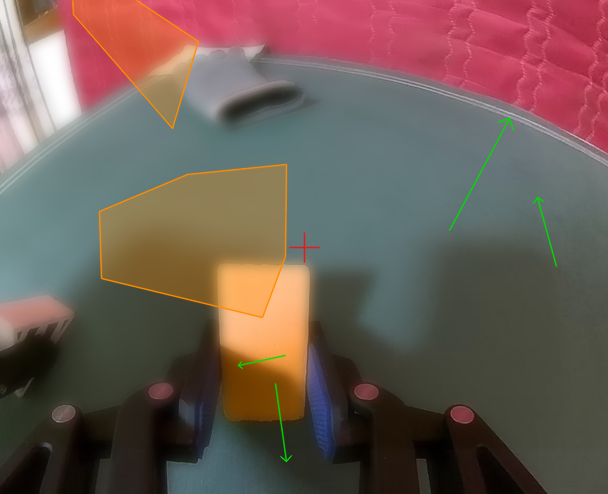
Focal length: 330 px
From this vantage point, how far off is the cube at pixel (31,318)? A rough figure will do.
11 centimetres
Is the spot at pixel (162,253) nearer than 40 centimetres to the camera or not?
yes
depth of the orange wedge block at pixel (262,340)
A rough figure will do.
10 centimetres
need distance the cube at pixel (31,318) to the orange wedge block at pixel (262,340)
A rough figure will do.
12 centimetres
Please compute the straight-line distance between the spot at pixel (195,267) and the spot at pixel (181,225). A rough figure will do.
3 centimetres
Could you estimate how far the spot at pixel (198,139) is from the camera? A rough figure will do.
24 centimetres
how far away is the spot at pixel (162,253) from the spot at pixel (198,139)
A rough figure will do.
12 centimetres
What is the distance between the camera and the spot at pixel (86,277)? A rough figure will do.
15 centimetres
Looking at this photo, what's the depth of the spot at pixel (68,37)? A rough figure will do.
50 centimetres
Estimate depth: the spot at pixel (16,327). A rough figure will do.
10 centimetres
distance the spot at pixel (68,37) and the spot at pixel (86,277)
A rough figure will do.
76 centimetres
